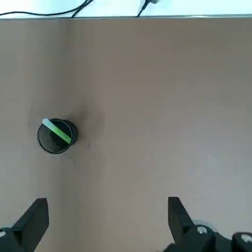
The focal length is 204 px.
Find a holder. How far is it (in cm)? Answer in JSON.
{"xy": [51, 143], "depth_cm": 57.6}
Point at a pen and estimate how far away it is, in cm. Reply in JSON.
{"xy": [57, 131], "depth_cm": 52.7}
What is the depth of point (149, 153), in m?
0.61
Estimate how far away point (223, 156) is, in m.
0.61
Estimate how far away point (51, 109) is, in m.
0.60
